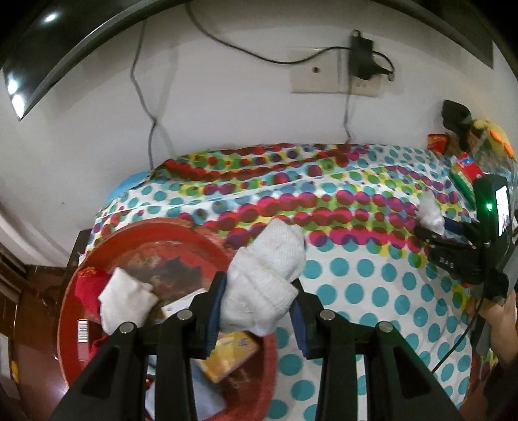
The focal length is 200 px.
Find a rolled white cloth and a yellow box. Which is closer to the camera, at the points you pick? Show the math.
Rolled white cloth: pixel (265, 278), depth ≈ 9.4 cm
Yellow box: pixel (229, 356), depth ≈ 14.0 cm
Compare the depths: 9.4 < 14.0
Answer: rolled white cloth
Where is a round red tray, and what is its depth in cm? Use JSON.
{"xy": [136, 236], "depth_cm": 26.3}
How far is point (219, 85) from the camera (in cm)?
26.8
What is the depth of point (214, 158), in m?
0.355
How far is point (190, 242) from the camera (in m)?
0.254
